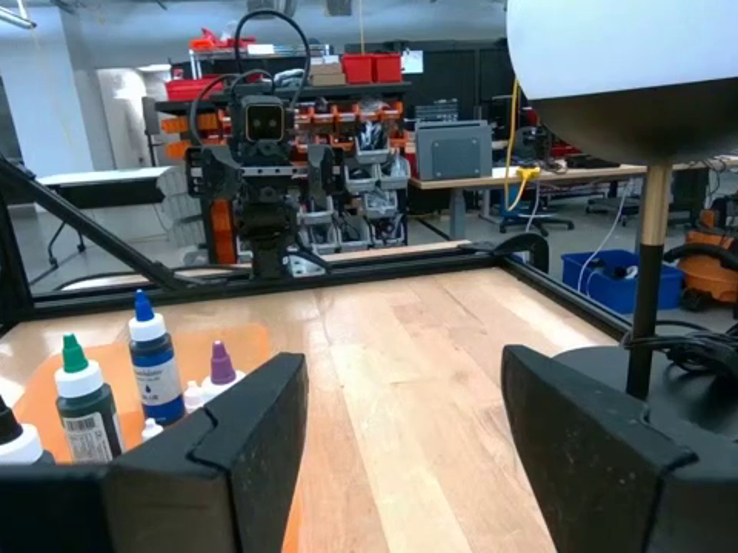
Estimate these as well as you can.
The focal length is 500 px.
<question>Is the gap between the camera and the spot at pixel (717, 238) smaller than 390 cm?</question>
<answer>yes</answer>
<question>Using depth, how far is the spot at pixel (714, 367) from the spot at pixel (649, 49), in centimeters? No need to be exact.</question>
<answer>26 cm</answer>
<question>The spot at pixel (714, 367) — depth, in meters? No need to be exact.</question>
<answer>0.39 m</answer>
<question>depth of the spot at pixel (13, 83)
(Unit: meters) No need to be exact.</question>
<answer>4.25 m</answer>
